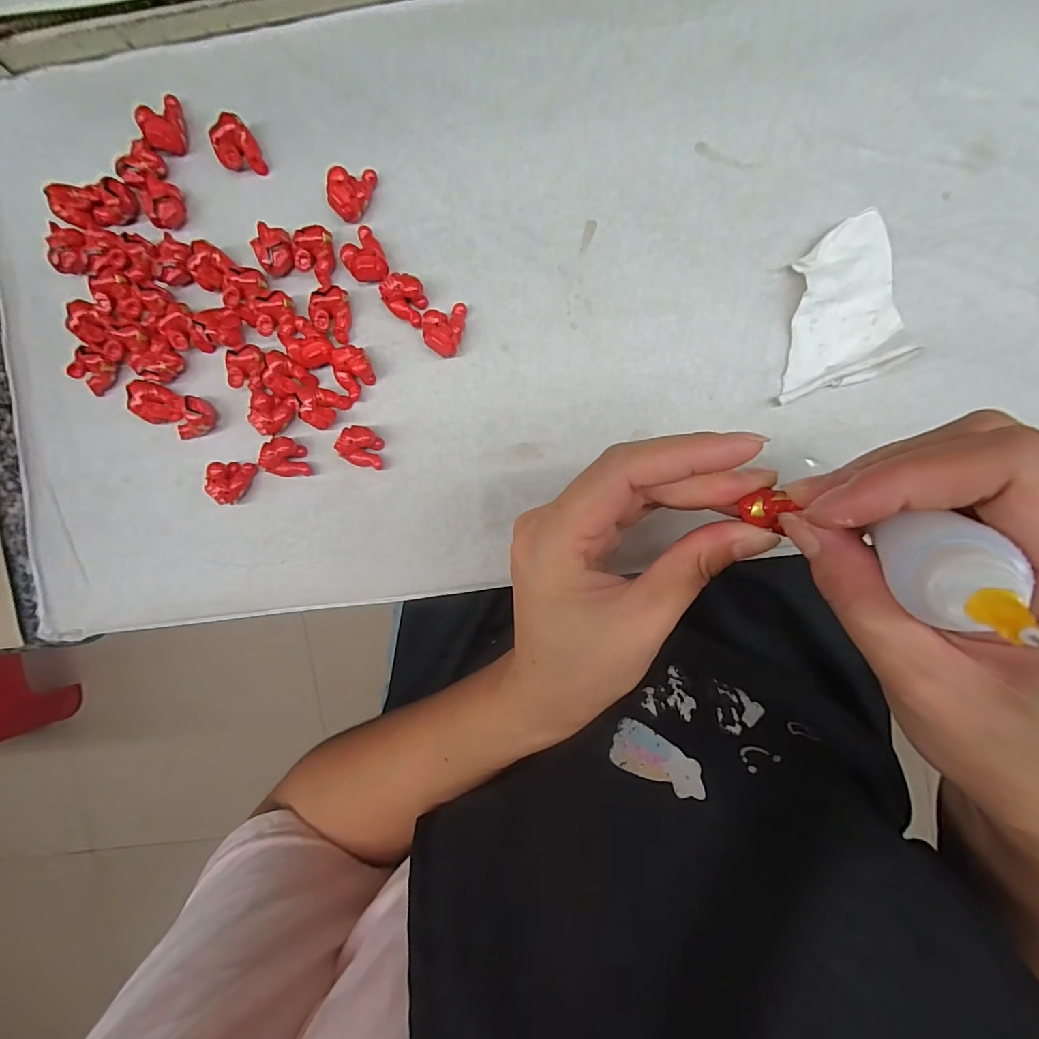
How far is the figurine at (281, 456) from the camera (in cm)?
22.6
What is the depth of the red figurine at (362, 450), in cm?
22.2
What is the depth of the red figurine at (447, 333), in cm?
21.4
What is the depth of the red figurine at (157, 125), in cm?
21.6
